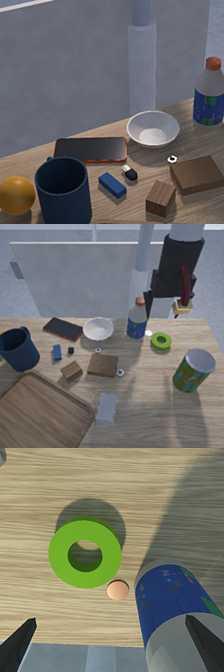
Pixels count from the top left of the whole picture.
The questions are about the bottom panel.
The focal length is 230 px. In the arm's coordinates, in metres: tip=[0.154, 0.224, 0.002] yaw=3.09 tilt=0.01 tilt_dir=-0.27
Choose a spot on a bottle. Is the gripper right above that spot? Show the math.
Bottle: pixel (167, 615)
Going straight down, the gripper lands at: (111, 551)
Gap right in the image ≈ 0.037 m
Gap up in the image ≈ -0.021 m
Image right, in the arm's axes = (cos(yaw), sin(yaw)) = (cos(3.09), sin(3.09)) = (-0.999, 0.052)
Image up, in the arm's axes = (-sin(yaw), cos(yaw)) = (-0.052, -0.999)
Move = gap right × image right + gap up × image up = 0.037 × (-0.999, 0.052) + (-0.021) × (-0.052, -0.999) = (-0.036, 0.023) m
Goal = tip + move = (0.154, 0.224) + (-0.036, 0.023) = (0.118, 0.247) m
Length of the move = √((-0.036)² + 0.023²) = 0.043 m
Lined up (within 0.02 m)? 0.043 ≥ 0.02, so no
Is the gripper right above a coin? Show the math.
Coin: pixel (117, 589)
Going straight down, the gripper lands at: (111, 551)
Gap right in the image ≈ 0.006 m
Gap up in the image ≈ -0.051 m
Image right, in the arm's axes = (cos(yaw), sin(yaw)) = (cos(3.09), sin(3.09)) = (-0.999, 0.052)
Image up, in the arm's axes = (-sin(yaw), cos(yaw)) = (-0.052, -0.999)
Move = gap right × image right + gap up × image up = 0.006 × (-0.999, 0.052) + (-0.051) × (-0.052, -0.999) = (-0.003, 0.051) m
Goal = tip + move = (0.154, 0.224) + (-0.003, 0.051) = (0.151, 0.275) m
Length of the move = √((-0.003)² + 0.051²) = 0.051 m
Lined up (within 0.02 m)? 0.051 ≥ 0.02, so no
